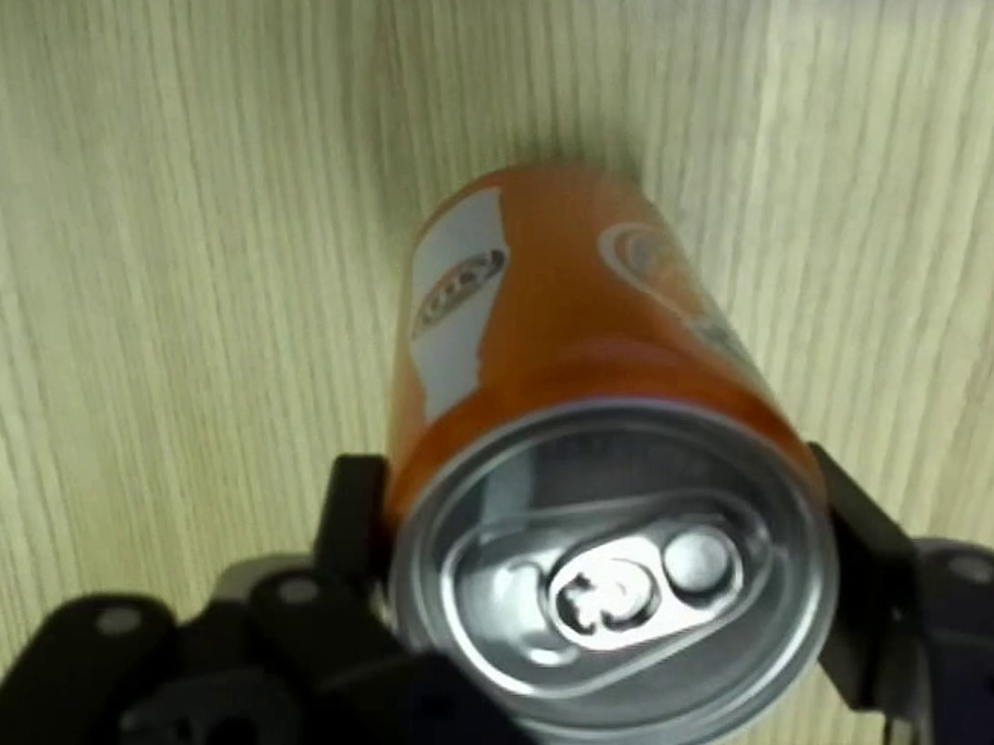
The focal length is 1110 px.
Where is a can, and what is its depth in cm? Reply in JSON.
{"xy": [608, 507], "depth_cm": 13.9}
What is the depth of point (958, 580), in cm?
11.6
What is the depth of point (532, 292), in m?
0.162
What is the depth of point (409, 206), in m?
0.250
